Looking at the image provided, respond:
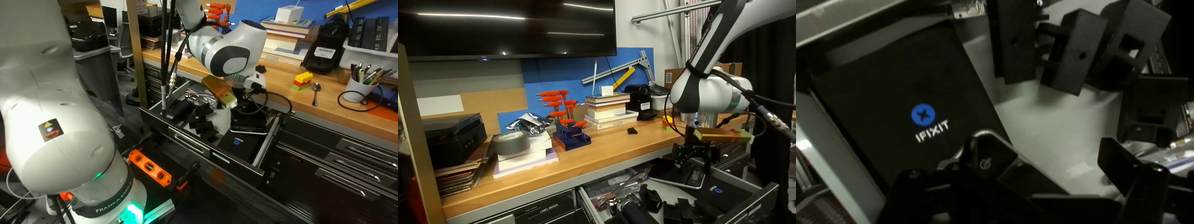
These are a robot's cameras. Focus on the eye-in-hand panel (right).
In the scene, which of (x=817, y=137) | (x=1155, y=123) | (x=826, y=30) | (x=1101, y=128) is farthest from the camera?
(x=1101, y=128)

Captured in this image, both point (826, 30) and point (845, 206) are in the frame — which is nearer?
point (826, 30)

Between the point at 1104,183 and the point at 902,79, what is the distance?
272mm

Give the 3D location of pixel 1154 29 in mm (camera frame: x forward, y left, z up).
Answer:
(207, -143, 76)

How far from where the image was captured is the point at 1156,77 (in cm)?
22.0

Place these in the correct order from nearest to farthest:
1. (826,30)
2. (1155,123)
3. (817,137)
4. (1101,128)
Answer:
(826,30) < (817,137) < (1155,123) < (1101,128)

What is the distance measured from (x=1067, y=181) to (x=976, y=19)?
221mm

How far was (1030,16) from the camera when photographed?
0.193 metres

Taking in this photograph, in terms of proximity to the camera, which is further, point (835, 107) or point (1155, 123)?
point (1155, 123)

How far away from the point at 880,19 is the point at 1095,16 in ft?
0.647

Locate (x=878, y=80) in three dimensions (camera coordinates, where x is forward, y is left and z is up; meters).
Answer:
(0.196, 0.101, 0.028)

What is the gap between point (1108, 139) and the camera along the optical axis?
5.88 inches

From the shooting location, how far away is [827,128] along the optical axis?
0.673 feet

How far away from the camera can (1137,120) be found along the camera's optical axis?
0.233m

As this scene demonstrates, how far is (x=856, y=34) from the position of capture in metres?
0.216

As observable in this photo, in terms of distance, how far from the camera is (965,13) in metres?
0.212

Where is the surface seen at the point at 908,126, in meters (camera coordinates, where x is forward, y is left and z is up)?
(0.210, 0.080, -0.012)

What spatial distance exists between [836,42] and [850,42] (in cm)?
1.2

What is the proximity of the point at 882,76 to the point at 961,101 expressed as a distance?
0.071 metres

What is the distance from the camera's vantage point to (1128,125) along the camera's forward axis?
0.775 feet

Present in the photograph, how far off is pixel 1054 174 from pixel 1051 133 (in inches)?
2.17

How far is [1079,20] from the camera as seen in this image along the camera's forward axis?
0.671ft

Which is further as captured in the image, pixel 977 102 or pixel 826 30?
pixel 977 102
